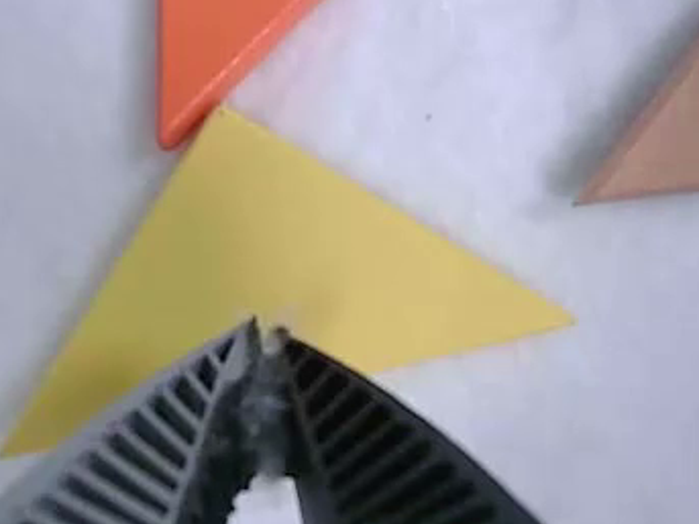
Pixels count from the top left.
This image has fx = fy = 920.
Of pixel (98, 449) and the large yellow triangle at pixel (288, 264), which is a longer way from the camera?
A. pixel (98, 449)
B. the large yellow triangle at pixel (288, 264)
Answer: B.
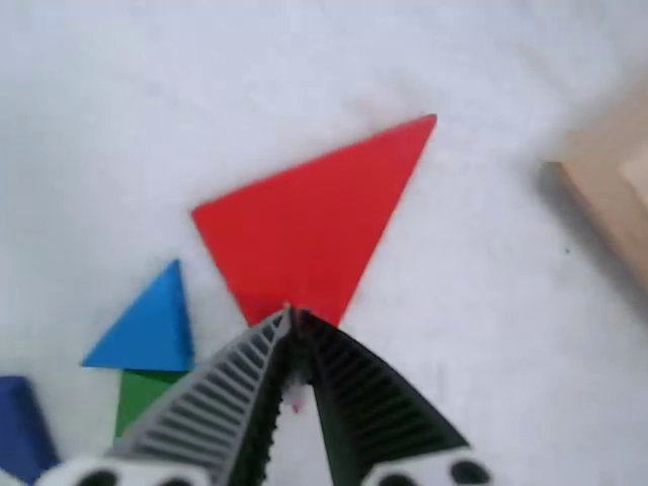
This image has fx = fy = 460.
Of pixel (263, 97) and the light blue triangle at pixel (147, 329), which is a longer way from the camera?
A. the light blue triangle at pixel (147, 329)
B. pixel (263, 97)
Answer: A.
